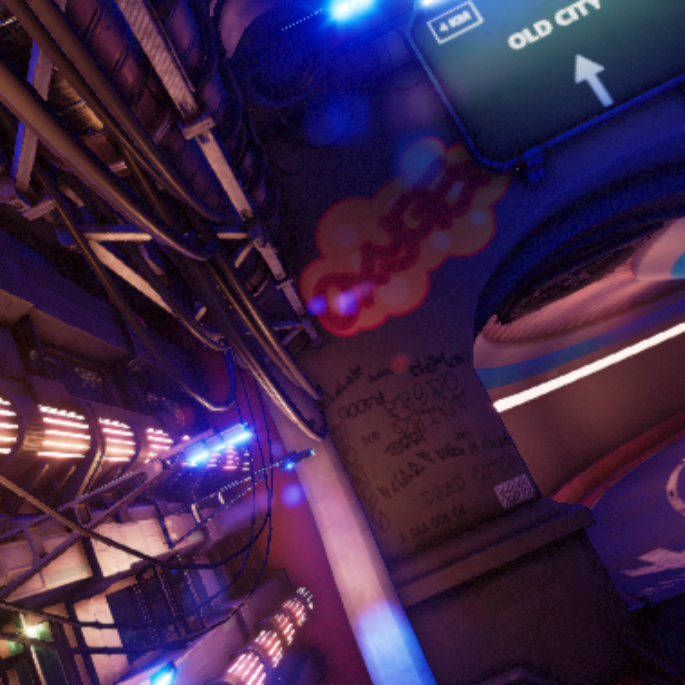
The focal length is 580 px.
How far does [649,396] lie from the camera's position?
53172mm

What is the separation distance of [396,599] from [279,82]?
13244 mm

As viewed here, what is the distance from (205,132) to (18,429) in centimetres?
411

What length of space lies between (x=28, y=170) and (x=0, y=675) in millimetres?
5389

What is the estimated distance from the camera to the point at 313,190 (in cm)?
1796

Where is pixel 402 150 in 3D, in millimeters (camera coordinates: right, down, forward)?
(1713, -5653, 18001)

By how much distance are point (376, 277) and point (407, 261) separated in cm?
100

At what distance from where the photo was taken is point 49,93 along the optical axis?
17.3 ft

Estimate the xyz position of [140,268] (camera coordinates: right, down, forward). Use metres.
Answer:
(-2.80, -0.99, 7.87)

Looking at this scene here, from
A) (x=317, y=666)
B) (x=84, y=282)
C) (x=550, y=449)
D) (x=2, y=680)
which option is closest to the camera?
(x=2, y=680)

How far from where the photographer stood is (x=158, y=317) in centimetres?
1914

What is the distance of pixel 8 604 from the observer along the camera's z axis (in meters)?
2.78

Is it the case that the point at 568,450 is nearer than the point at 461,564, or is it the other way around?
the point at 461,564

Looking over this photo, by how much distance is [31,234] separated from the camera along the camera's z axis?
12587mm

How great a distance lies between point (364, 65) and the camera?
60.2 feet

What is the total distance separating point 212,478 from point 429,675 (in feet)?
23.2

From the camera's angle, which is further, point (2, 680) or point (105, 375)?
point (105, 375)

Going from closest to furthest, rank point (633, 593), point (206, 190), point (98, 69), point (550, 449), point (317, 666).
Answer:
point (98, 69)
point (206, 190)
point (317, 666)
point (633, 593)
point (550, 449)

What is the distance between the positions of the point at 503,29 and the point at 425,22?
2.26 m

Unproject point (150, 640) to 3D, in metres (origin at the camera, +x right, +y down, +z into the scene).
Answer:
(-3.33, 5.18, 9.44)

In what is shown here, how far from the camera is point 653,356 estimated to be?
5523 cm

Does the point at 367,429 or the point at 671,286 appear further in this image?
the point at 671,286

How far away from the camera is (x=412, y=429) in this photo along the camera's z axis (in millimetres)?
16024
